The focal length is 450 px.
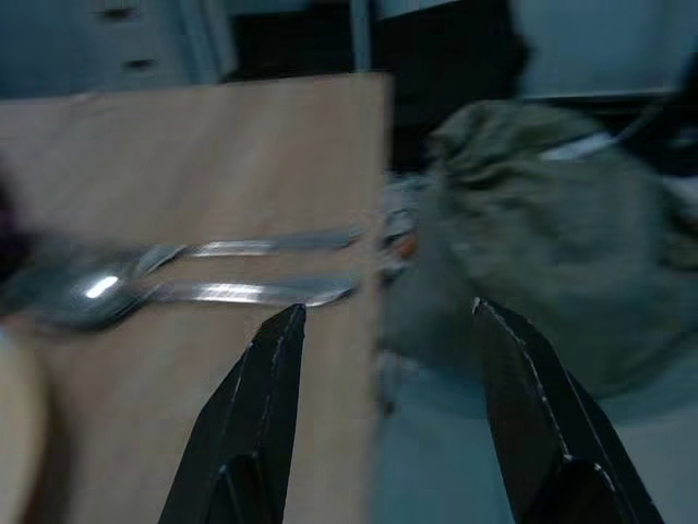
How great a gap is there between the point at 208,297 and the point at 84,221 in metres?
0.158

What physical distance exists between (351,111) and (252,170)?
0.120 m

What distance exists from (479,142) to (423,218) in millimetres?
172

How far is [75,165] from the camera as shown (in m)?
0.426

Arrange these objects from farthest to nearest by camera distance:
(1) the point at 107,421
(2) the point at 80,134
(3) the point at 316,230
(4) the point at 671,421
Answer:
1. (4) the point at 671,421
2. (2) the point at 80,134
3. (3) the point at 316,230
4. (1) the point at 107,421

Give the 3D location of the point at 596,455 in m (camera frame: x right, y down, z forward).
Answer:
(0.037, 0.029, 0.066)

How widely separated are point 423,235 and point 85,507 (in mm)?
698

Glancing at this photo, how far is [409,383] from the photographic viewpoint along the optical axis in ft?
3.068

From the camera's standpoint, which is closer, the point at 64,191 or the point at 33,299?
the point at 33,299

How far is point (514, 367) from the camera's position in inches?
3.34

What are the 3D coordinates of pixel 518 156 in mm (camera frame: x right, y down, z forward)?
(303, -187, 810)

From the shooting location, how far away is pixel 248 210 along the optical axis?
1.084 ft

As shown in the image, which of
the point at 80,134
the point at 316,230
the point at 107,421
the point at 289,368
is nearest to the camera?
the point at 289,368

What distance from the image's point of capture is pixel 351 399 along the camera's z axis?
0.674ft

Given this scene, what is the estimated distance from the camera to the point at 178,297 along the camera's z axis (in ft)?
0.878

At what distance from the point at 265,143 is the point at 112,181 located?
138 mm

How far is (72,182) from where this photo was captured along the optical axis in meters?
0.400

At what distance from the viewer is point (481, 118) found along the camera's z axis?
82.0 cm

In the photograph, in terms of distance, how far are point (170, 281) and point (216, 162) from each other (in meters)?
0.151

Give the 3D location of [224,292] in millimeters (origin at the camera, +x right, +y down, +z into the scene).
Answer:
(-77, 20, 267)

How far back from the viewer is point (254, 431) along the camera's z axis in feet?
0.227

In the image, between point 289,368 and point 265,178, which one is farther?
point 265,178

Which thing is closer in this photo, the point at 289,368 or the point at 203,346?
the point at 289,368
